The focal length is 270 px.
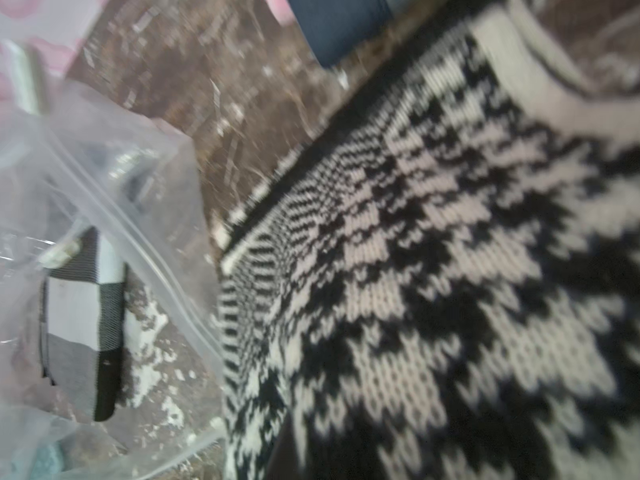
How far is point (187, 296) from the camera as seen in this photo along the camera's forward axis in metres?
0.276

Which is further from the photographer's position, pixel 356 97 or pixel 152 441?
pixel 152 441

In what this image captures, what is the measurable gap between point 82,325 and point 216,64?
1.105 feet

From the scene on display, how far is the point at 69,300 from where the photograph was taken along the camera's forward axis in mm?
353

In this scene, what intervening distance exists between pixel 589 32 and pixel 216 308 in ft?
1.006

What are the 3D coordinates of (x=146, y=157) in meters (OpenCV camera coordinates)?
(-0.208, -0.092, 0.318)

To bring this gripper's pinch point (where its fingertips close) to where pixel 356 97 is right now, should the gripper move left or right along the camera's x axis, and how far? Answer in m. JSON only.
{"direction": "right", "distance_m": 0.027}

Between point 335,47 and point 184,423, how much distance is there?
0.345m

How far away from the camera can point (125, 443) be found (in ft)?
1.056

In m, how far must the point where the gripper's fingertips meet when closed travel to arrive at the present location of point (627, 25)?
0.212

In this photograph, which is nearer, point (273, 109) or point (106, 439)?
point (273, 109)

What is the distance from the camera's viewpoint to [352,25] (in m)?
0.173

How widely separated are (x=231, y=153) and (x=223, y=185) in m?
0.029

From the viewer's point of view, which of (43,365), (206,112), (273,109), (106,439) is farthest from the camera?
(43,365)

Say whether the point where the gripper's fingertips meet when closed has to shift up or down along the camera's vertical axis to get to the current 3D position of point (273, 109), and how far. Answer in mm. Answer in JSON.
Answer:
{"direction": "up", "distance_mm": 155}

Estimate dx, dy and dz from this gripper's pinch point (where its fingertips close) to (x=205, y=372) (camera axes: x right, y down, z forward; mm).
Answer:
(-112, 70, 165)

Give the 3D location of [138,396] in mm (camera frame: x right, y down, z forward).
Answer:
(-215, 172, 312)

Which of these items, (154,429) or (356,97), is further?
(154,429)

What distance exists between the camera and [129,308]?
327 millimetres

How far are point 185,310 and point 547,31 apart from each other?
0.339 m

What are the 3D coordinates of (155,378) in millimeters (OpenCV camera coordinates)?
(-185, 145, 297)

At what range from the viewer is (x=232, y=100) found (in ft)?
0.834

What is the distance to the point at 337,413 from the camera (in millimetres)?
62

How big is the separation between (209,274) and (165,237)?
8.1 centimetres

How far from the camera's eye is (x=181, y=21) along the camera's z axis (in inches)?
11.65

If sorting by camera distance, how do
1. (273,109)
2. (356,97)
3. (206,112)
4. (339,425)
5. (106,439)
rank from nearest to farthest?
(339,425), (356,97), (273,109), (206,112), (106,439)

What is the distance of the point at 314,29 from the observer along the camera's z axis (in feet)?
0.579
